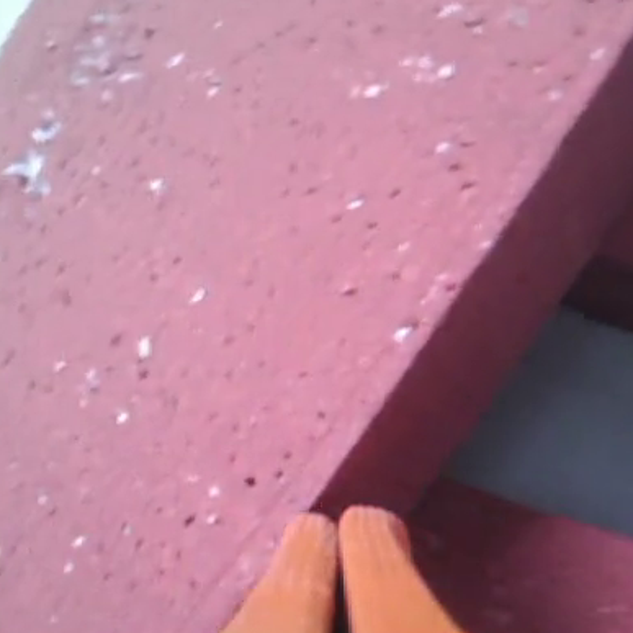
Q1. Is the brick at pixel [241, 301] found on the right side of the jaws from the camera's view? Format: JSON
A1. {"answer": false}

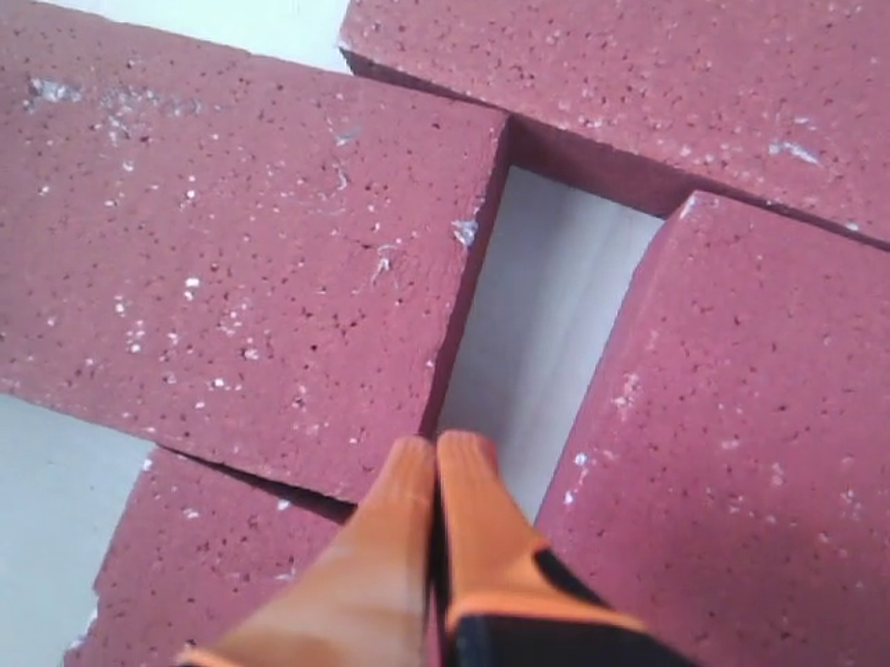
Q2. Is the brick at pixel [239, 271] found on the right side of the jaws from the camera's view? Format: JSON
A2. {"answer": false}

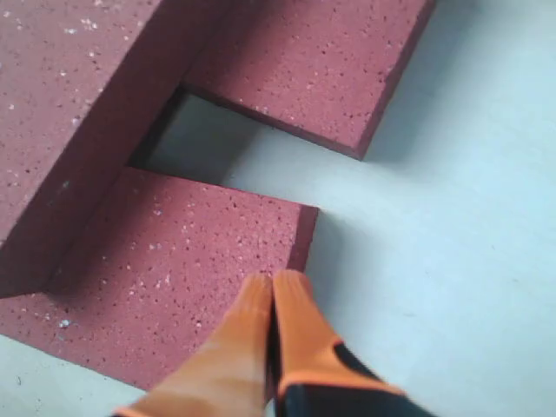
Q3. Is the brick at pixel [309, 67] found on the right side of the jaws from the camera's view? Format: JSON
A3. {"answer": true}

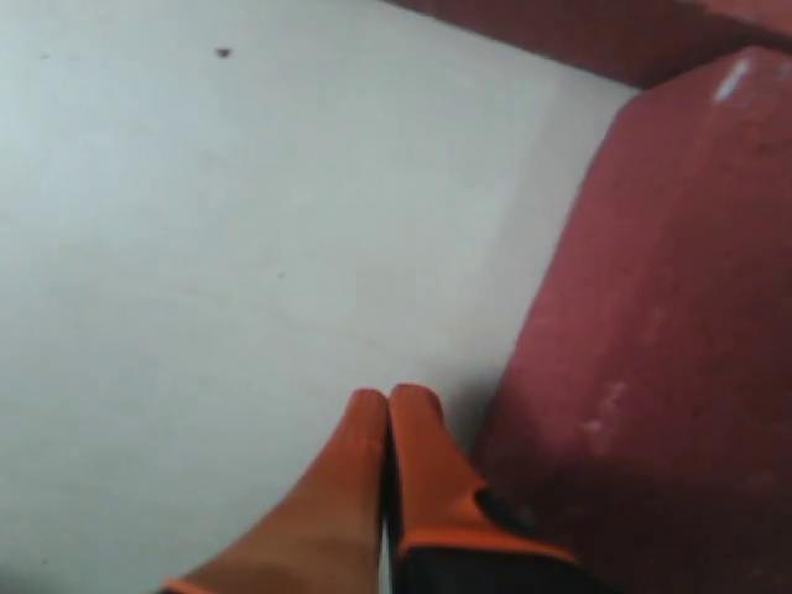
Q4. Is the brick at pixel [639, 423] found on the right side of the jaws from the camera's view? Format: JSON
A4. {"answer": true}

